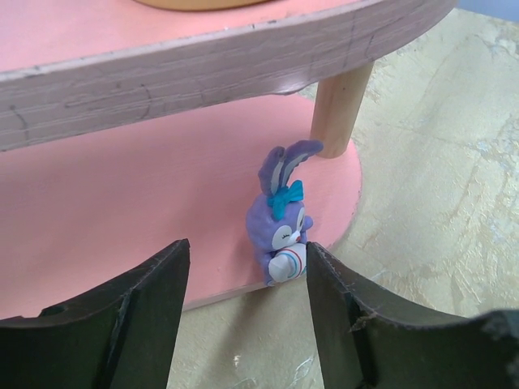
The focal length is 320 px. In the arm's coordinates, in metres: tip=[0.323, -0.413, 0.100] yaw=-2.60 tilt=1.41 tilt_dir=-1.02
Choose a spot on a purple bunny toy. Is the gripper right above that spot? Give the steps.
Purple bunny toy: at (278, 223)
Going straight down, the gripper lands at: (256, 287)
Offset right in the image ≈ 0.015 m
Offset up in the image ≈ 0.015 m
Image right, in the arm's axes = (cos(yaw), sin(yaw)) = (cos(-2.60), sin(-2.60)) = (-0.857, -0.516)
Image up, in the arm's axes = (-sin(yaw), cos(yaw)) = (0.516, -0.857)
Move = offset right × image right + offset up × image up = 0.015 × (-0.857, -0.516) + 0.015 × (0.516, -0.857) = (-0.005, -0.021) m
Target = tip + move = (0.323, -0.413) + (-0.005, -0.021) = (0.318, -0.434) m
Length of the move = √((-0.005)² + (-0.021)²) = 0.022 m
Lined up (within 0.02 m)? 0.022 ≥ 0.02, so no
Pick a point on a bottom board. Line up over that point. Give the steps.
Bottom board: at (92, 203)
Going straight down, the gripper lands at: (256, 287)
Offset right in the image ≈ -0.119 m
Offset up in the image ≈ 0.061 m
Image right, in the arm's axes = (cos(yaw), sin(yaw)) = (cos(-2.60), sin(-2.60)) = (-0.857, -0.516)
Image up, in the arm's axes = (-sin(yaw), cos(yaw)) = (0.516, -0.857)
Move = offset right × image right + offset up × image up = -0.119 × (-0.857, -0.516) + 0.061 × (0.516, -0.857) = (0.133, 0.009) m
Target = tip + move = (0.323, -0.413) + (0.133, 0.009) = (0.456, -0.404) m
Length of the move = √(0.133² + 0.009²) = 0.133 m
Lined up before the move (within 0.02 m)? 0.133 ≥ 0.02, so no
